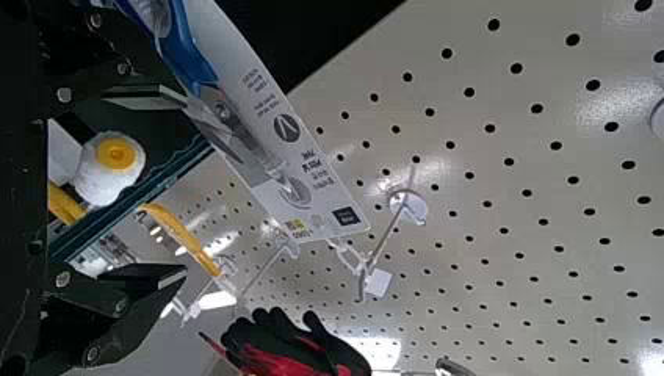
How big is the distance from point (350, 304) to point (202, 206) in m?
0.23

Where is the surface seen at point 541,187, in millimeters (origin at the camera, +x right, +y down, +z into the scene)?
(146, 0, 236)

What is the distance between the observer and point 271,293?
1.632ft

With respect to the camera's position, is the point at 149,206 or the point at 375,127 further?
the point at 149,206

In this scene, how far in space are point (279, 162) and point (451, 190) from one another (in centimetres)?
14.2

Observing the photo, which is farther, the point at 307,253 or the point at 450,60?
the point at 307,253

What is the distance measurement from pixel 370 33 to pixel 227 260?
0.38 m

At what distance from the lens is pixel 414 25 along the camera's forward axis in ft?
0.68

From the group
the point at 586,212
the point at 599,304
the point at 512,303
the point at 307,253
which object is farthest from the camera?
the point at 307,253

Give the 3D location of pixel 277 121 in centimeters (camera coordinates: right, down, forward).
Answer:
(-3.0, -3.6, 18.5)

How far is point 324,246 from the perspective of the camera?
1.239 feet

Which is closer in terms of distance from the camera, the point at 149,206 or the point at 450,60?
the point at 450,60

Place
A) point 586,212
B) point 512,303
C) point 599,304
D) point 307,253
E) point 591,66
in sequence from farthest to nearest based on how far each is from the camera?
point 307,253 → point 512,303 → point 599,304 → point 586,212 → point 591,66

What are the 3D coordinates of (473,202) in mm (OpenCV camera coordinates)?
(111, 13, 265)

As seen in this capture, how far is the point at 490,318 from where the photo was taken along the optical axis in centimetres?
33.7

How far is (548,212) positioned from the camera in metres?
0.24

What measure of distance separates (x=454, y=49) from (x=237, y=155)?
15.0 centimetres

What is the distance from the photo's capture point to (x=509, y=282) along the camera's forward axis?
0.983 feet

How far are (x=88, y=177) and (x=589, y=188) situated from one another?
14.26 inches

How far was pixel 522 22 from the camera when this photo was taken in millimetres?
185

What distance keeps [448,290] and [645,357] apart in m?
0.17

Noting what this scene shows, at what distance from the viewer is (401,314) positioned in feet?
1.30

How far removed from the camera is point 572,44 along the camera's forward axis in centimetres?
18.2
